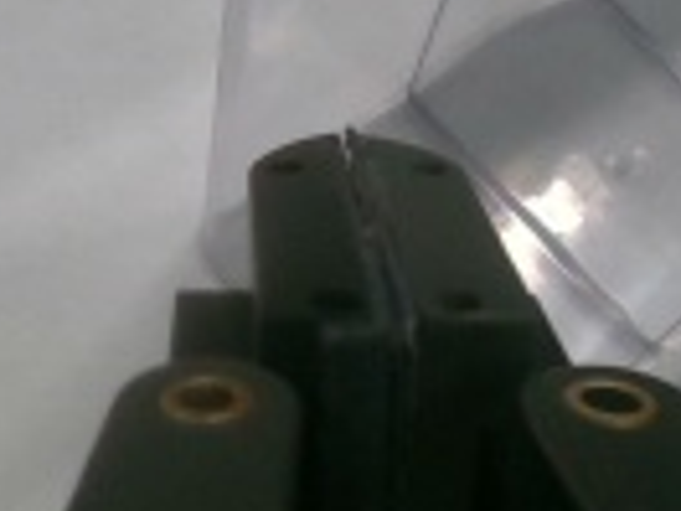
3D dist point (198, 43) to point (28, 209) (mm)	39
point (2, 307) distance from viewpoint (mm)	147
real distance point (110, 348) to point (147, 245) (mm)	17
